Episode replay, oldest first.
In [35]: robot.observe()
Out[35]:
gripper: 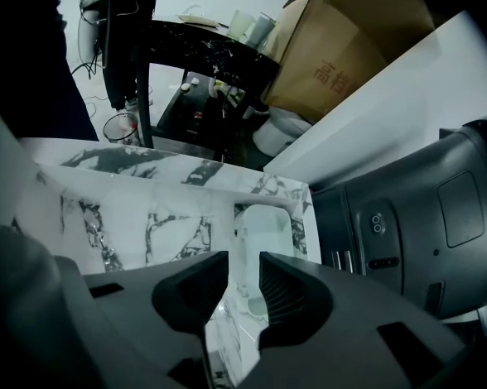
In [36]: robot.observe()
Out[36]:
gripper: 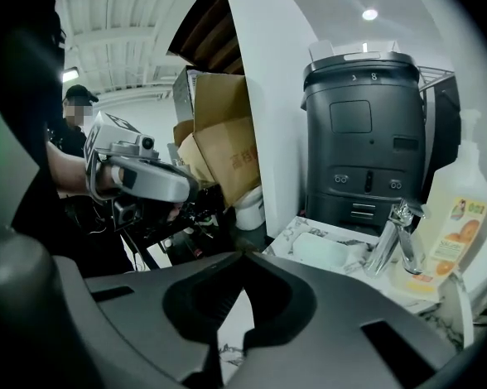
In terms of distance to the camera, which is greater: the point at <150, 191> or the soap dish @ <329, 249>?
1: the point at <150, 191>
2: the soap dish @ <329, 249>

2: the soap dish @ <329, 249>

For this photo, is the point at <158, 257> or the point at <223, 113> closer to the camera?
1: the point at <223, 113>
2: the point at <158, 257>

1: the point at <223, 113>

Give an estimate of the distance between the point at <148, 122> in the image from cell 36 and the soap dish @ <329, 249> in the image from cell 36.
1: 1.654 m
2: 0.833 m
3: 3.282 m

3: 3.282 m

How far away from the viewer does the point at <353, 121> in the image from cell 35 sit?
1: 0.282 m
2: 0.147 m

1: 0.282 m

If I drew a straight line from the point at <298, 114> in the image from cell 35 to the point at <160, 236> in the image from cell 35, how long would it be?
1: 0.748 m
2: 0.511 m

1: 0.748 m

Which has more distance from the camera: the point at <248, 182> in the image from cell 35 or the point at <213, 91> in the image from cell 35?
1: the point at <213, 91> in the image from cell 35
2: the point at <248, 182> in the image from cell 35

1: the point at <213, 91> in the image from cell 35

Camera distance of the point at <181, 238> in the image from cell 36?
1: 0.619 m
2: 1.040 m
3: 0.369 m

2: 1.040 m

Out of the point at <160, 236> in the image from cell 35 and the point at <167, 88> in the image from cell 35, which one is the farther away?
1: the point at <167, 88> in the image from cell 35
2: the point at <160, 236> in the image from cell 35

1: the point at <167, 88> in the image from cell 35

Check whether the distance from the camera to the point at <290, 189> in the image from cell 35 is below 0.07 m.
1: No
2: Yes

1: No

